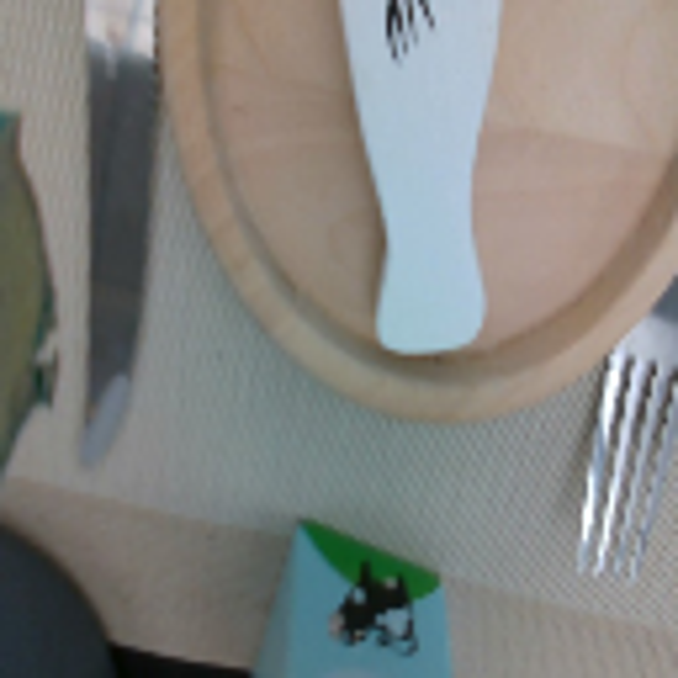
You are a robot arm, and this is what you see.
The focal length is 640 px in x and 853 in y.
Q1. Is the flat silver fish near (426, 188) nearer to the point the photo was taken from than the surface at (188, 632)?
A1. Yes.

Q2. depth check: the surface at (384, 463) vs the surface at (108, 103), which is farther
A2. The surface at (384, 463).

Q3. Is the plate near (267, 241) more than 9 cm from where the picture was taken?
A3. Yes.

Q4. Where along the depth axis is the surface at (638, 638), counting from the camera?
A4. 20.7 cm.

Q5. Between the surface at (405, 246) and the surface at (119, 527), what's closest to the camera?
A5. The surface at (405, 246).

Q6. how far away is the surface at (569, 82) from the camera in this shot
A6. 13.9 cm.

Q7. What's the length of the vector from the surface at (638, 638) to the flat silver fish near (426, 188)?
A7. 14.2 cm.

